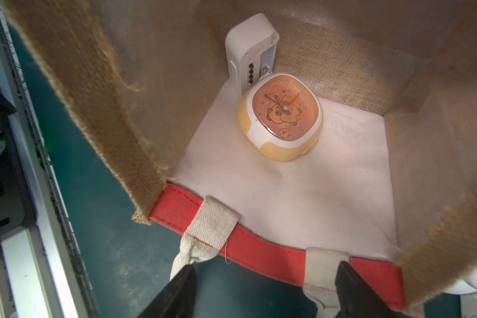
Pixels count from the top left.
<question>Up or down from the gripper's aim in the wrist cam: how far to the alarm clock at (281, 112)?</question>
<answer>49 mm up</answer>
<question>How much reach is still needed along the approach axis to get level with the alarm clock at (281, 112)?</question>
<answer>Roughly 137 mm</answer>
